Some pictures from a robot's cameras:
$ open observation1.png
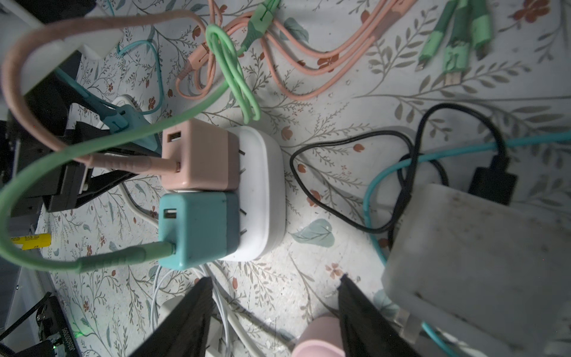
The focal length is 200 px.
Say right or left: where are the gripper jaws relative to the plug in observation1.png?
right
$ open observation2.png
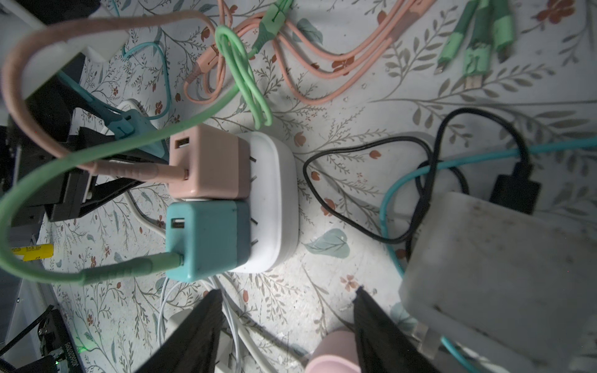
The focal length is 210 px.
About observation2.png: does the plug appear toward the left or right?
left
